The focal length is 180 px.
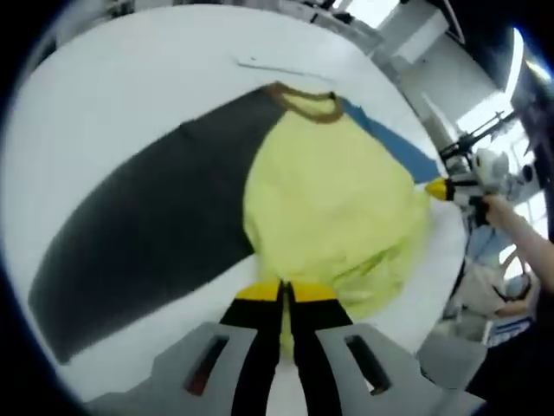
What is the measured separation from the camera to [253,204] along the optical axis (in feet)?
0.511

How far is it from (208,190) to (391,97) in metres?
0.670

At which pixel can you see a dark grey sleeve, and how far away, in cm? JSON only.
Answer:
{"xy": [147, 234], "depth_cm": 11.6}

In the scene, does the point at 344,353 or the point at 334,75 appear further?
the point at 334,75

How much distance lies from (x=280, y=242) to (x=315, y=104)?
215 millimetres

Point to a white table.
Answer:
(130, 69)

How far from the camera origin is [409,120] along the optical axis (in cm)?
48.3

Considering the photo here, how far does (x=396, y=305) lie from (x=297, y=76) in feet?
1.330

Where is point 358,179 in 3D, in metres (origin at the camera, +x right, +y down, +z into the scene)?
(0.100, -0.030, 0.232)

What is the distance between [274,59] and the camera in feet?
0.906

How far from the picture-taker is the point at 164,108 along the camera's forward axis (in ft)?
0.516

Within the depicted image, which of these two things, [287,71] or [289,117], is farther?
[287,71]

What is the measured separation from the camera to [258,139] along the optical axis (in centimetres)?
18.8

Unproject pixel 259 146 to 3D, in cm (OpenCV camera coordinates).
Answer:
(-2.6, -5.8, 18.6)

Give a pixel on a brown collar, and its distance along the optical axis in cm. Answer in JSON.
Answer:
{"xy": [305, 100], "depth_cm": 24.6}

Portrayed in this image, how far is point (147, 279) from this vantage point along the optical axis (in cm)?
10.4

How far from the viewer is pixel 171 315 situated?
104 mm

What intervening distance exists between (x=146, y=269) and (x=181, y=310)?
4.2 cm

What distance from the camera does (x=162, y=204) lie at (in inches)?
5.08
